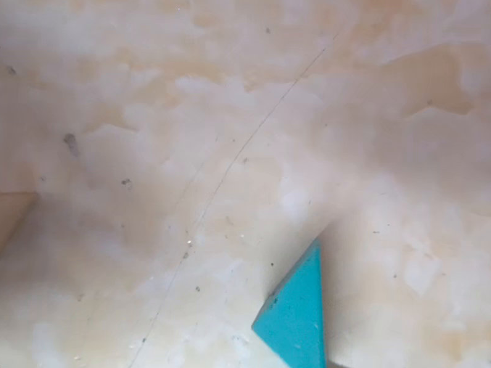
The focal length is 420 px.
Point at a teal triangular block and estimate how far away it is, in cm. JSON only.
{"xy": [301, 327], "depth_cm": 16.2}
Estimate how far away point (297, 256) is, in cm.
19.1
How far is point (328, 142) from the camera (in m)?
0.189
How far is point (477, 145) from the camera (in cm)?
18.4
